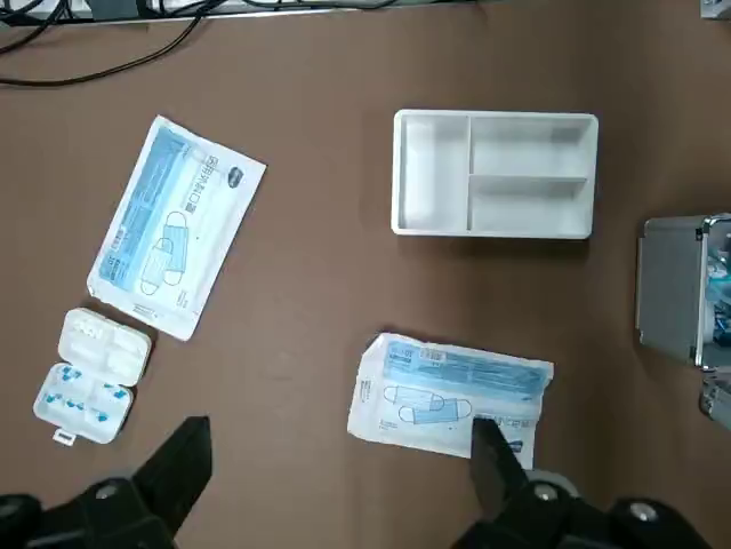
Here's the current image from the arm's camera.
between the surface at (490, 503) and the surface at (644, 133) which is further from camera surface at (644, 133)
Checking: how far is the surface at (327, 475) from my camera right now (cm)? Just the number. 58.8
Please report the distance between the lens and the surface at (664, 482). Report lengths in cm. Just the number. 58.2
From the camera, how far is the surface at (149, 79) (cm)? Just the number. 54.3
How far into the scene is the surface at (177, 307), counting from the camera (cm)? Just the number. 56.3
